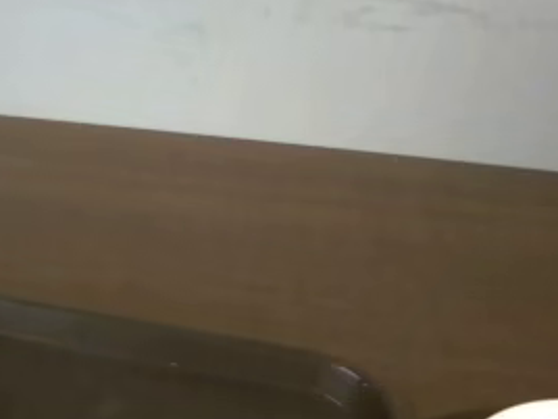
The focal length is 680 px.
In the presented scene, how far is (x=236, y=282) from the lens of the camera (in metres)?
0.43

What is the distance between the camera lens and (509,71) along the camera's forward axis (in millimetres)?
605

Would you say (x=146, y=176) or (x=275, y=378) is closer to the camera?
(x=275, y=378)

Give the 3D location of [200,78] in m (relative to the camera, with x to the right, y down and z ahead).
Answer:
(-0.072, -0.119, 0.609)

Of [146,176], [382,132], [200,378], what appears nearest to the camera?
[200,378]

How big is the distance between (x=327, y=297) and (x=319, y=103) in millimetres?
241

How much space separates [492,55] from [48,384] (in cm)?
45.5

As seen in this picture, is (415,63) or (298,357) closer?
(298,357)

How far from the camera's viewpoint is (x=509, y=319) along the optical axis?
434mm

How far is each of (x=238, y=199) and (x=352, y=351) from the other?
0.600ft

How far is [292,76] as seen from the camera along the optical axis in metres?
0.61

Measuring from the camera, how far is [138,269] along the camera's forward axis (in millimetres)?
431

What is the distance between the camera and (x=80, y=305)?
15.37 inches

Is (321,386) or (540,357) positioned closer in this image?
(321,386)

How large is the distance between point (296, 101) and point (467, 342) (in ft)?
0.95

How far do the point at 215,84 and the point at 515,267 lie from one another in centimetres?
29.4

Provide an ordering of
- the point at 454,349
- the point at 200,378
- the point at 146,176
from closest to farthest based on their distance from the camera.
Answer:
the point at 200,378, the point at 454,349, the point at 146,176

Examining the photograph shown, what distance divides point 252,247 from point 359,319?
0.320 ft

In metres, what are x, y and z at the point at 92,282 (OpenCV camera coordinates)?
(-0.117, 0.046, 0.413)

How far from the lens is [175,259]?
0.45 metres

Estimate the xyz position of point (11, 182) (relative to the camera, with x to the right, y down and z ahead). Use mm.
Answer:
(-212, -21, 512)

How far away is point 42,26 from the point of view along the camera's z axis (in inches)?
23.00

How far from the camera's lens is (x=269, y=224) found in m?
0.50
